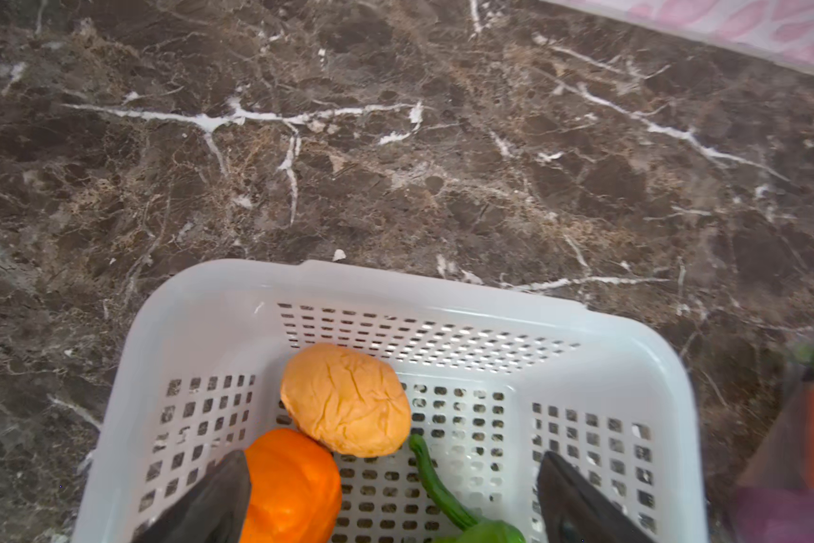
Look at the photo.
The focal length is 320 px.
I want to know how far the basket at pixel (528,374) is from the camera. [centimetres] 23.5 cm
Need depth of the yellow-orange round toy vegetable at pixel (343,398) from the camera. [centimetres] 17.2 cm
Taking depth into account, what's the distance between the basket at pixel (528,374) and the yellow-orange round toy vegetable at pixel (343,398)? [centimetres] 14.1 cm
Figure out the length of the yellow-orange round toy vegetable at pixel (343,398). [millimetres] 77 mm
